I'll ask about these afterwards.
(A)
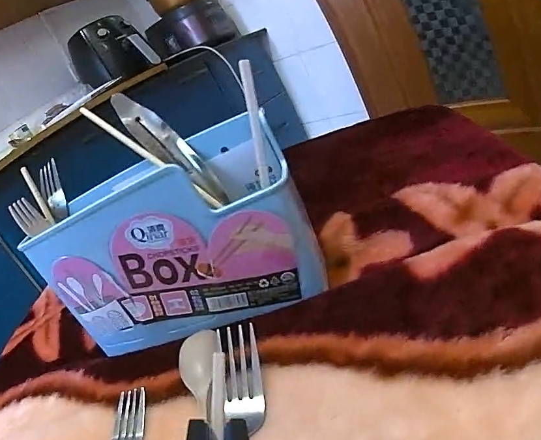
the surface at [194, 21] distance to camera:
134.7 cm
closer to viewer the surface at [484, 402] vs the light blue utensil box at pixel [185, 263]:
the surface at [484, 402]
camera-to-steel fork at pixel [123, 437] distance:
19.5 cm
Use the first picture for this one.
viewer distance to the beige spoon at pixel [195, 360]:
22.7 cm
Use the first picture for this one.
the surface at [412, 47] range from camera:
123.1 cm
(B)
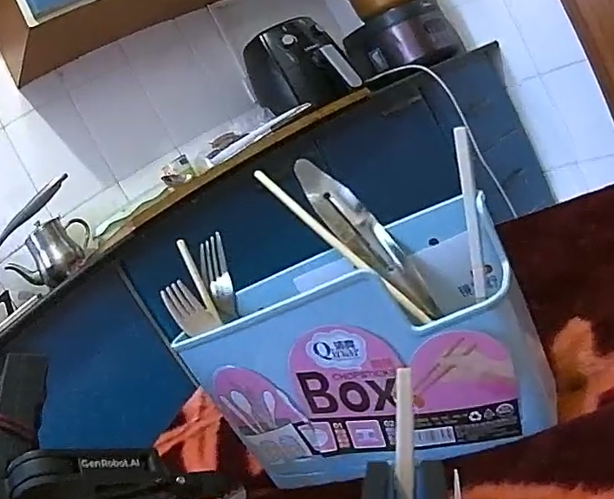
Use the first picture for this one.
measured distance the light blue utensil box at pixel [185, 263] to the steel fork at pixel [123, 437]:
11.3 cm
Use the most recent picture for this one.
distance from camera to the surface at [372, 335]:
24.2 cm
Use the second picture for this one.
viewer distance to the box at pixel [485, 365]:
22.9 cm
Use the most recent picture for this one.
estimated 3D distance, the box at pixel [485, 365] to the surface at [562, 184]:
152.4 cm
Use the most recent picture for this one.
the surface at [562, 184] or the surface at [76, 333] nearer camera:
the surface at [76, 333]
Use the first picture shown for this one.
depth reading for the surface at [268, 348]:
22.0 cm
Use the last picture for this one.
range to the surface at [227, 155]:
117.7 cm
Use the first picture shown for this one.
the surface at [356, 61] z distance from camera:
134.2 cm
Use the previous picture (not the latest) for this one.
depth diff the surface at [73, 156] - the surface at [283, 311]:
59.2 cm
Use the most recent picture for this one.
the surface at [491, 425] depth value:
24.1 cm
